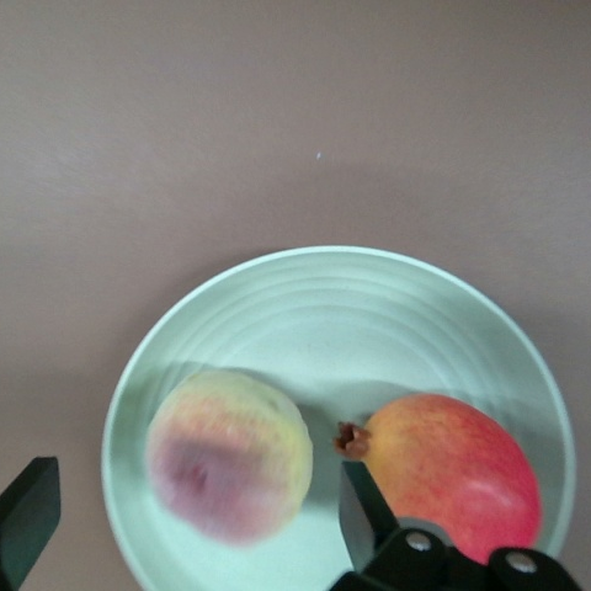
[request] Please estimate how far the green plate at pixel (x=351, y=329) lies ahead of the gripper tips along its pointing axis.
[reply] ~8.4 centimetres.
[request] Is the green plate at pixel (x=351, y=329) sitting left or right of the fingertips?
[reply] Right.
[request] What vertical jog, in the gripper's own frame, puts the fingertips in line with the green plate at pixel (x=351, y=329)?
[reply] 3.4 centimetres up.
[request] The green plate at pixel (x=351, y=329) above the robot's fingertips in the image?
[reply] Yes.
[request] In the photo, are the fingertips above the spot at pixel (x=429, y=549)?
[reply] Yes.
